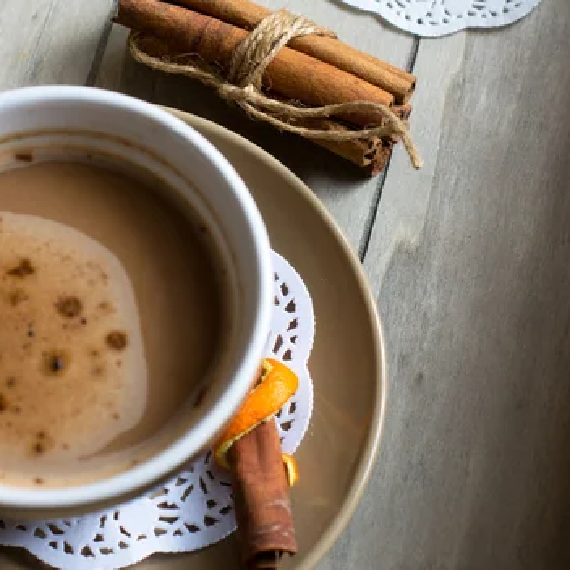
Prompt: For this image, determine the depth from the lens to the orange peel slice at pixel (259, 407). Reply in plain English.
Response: The range from the camera to the orange peel slice at pixel (259, 407) is 40.6 centimetres.

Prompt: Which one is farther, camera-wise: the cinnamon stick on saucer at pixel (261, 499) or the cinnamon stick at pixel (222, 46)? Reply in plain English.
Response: Ranking the cinnamon stick on saucer at pixel (261, 499) and the cinnamon stick at pixel (222, 46) by depth, the farther comes out as the cinnamon stick.

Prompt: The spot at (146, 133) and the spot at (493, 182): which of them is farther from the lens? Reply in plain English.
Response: From the camera's viewpoint, the farther of the spot at (146, 133) and the spot at (493, 182) is the spot at (493, 182).

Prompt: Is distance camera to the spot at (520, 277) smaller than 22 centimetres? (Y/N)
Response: N

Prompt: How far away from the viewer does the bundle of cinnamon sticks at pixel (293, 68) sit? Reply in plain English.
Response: The bundle of cinnamon sticks at pixel (293, 68) is at a depth of 46.5 centimetres.

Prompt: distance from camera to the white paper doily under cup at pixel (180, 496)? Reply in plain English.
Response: Along the camera's viewing axis, the white paper doily under cup at pixel (180, 496) is 41.0 centimetres out.

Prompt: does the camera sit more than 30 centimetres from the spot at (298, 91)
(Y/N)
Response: Y

